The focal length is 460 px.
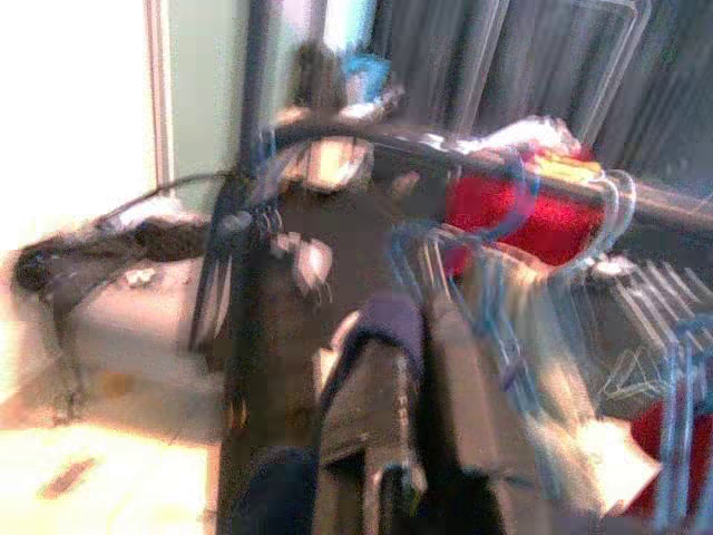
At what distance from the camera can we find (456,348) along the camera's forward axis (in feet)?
0.245

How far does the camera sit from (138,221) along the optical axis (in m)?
1.045

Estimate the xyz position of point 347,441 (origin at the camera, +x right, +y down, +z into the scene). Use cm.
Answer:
(-0.2, 2.4, 6.1)

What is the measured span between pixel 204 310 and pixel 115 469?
801mm

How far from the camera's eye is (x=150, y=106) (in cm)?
111.5

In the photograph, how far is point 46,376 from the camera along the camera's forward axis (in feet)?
3.379

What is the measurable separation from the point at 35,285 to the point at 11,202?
16.8 cm

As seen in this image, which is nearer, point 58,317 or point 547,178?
point 547,178

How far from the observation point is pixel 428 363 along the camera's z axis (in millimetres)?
74

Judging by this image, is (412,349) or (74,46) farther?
(74,46)

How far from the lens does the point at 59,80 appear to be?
0.893 m

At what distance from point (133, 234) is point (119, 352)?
0.266m

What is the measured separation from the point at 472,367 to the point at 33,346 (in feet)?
3.931

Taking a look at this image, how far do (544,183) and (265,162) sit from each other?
0.205m

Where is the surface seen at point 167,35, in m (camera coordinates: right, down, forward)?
(-0.460, -0.548, 1.072)

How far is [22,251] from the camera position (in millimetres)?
898

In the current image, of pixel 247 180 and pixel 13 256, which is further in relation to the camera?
pixel 13 256

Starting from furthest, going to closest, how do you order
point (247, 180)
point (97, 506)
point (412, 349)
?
point (97, 506)
point (247, 180)
point (412, 349)

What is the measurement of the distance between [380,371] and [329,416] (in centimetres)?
1.0

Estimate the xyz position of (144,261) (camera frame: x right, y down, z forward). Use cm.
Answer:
(-48.1, -0.7, 100.1)

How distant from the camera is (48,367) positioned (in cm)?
103.4

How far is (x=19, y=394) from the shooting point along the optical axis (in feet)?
3.232

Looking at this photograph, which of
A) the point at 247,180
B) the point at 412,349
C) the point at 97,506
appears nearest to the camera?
the point at 412,349
